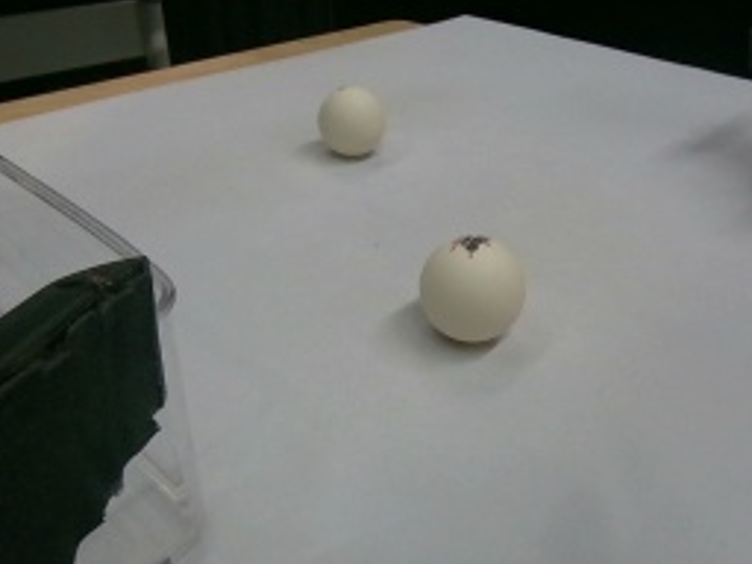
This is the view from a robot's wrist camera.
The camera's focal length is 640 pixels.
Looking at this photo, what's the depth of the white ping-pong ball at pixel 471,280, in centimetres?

Close to 22.6 cm.

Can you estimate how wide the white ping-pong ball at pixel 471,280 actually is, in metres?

Close to 0.038 m.

